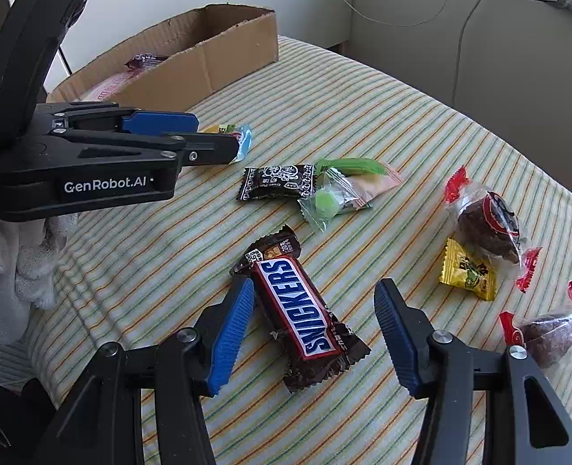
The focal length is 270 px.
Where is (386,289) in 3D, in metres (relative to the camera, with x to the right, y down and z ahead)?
(0.040, 0.024, 0.104)

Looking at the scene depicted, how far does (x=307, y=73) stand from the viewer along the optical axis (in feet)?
0.830

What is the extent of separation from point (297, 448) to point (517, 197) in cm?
22.6

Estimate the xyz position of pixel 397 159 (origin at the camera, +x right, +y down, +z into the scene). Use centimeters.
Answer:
(8.1, -5.4, 18.4)

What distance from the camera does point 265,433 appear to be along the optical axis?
0.107 meters

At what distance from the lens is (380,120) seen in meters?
0.205

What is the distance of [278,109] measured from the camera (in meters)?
0.223

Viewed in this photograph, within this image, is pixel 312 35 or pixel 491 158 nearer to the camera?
pixel 491 158

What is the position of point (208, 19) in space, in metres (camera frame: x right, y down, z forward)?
(-0.123, -0.307, 0.300)

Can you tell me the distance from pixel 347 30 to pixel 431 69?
24.4 centimetres

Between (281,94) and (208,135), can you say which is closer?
(208,135)

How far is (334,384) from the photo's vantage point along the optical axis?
4.66 inches

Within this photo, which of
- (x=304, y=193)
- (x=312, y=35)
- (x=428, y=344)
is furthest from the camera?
(x=312, y=35)

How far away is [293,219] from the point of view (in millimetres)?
167

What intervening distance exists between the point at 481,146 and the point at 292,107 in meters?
0.172

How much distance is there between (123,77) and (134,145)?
0.684 ft

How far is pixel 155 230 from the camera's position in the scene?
0.552 feet

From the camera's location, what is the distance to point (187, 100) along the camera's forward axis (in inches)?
8.87

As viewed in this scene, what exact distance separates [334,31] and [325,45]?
4.6 cm

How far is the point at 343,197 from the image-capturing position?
0.505ft

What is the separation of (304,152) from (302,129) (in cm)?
2.6

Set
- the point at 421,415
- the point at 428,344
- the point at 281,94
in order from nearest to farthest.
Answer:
1. the point at 428,344
2. the point at 421,415
3. the point at 281,94
